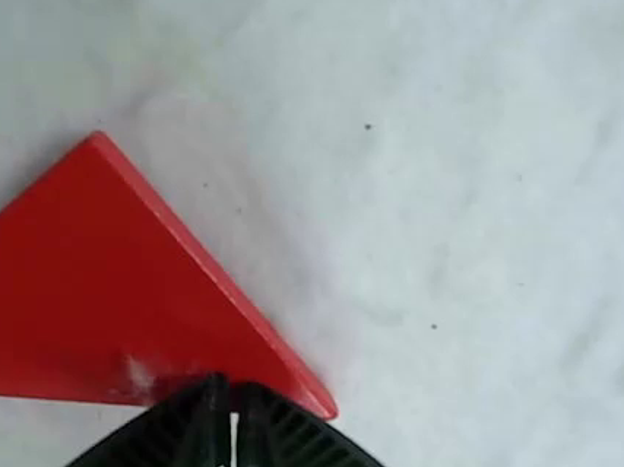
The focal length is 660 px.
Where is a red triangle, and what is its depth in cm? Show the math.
Position in the image: (73, 296)
Edges: (76, 400), (96, 133)
Span in pixels = sqrt((96 - 76)^2 + (400 - 133)^2) = 268 px
Physical span ≈ 4.8 cm
Depth = focal length * physical span / span in pixels = 660 * 4.8 / 268 = 11.8 cm
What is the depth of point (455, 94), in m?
0.115
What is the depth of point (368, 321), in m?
0.127
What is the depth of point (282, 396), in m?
0.116
